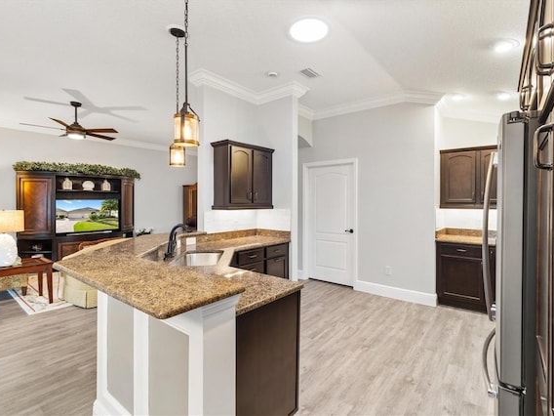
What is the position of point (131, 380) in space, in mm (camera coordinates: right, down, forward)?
(-763, 903, 1594)

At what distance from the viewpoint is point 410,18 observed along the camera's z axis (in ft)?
8.01

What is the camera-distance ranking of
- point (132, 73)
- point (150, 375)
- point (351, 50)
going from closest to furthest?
point (150, 375) → point (351, 50) → point (132, 73)

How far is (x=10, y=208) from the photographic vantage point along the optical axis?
5.92 metres

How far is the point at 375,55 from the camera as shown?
312 centimetres

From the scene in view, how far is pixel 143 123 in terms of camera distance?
603cm

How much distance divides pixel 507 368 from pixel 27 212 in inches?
293

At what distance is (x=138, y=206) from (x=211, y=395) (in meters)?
7.40

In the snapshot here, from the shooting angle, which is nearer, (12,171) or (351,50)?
(351,50)

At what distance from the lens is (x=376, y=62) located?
331cm

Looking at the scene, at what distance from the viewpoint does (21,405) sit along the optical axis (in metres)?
2.16

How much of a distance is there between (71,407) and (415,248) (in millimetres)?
4023

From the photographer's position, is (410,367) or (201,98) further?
(201,98)

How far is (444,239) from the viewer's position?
13.3 feet

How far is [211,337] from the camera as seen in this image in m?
1.09

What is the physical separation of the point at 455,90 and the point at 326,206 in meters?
2.48

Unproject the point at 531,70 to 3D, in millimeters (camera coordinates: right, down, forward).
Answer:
(1226, -661, 1412)

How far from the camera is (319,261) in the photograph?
528 centimetres

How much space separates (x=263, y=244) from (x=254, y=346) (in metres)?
2.26

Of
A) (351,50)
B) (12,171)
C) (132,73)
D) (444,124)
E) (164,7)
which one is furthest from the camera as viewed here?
(12,171)

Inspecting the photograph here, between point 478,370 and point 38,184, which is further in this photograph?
point 38,184

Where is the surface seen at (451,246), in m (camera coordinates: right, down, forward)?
(2.32, 0.51, 3.92)

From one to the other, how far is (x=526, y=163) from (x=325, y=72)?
9.66 ft
